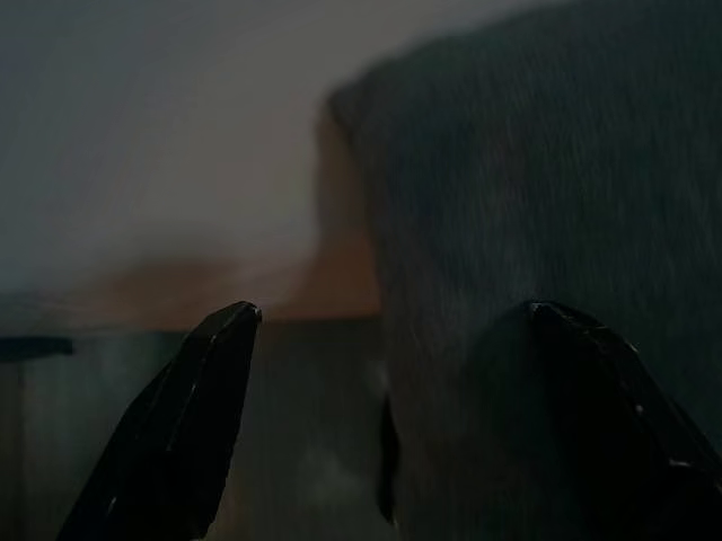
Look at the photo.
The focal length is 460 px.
Camera distance of the spot at (x=445, y=132), in m? Round it. Leave out the unit.

0.12

i need the depth for the spot at (x=484, y=51)
Use m. Round it. Leave out the unit.

0.13

Guess how far the spot at (x=472, y=47) is from the lens. Use m. Round it. Leave out the unit.

0.13

How far is the spot at (x=608, y=95) from where the picture was taken, in m? Round it. Leave out the unit.

0.11

Find the depth of the spot at (x=705, y=389). Use m. Round it. Leave out the unit.

0.10

how far away is the spot at (x=661, y=176) from the camera in this shot
Use m. Round it. Leave out the unit.

0.10

